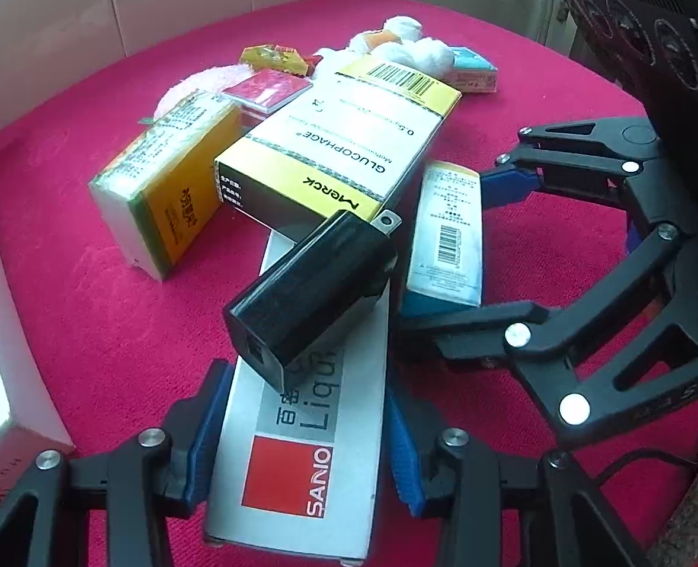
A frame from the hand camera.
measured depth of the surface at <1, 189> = 17.3cm
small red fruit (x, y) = not in this picture
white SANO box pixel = <303, 458>
